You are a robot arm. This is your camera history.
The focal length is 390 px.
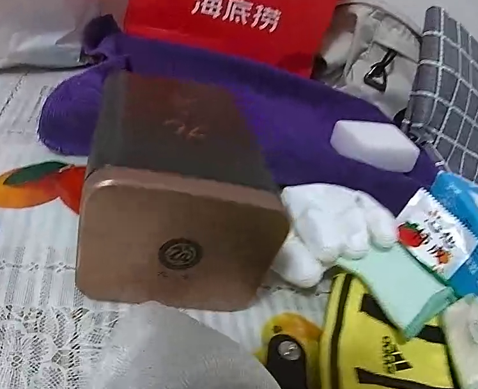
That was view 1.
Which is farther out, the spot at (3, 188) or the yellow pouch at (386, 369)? The spot at (3, 188).
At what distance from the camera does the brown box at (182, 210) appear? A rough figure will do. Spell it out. Fourteen centimetres.
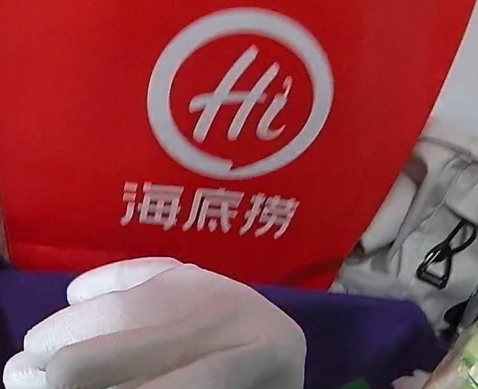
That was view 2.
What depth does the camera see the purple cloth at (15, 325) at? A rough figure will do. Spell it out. Nineteen centimetres.
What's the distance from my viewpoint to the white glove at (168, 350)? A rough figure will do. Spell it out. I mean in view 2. Nine centimetres.
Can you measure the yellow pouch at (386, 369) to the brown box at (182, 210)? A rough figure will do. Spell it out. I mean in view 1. Twelve centimetres.
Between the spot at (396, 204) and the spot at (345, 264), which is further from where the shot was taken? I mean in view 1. The spot at (396, 204).
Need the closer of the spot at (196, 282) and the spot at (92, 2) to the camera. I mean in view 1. The spot at (196, 282).
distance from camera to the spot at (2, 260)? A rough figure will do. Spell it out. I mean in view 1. Sixteen centimetres.
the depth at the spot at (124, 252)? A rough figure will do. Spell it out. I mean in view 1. Fifteen centimetres.
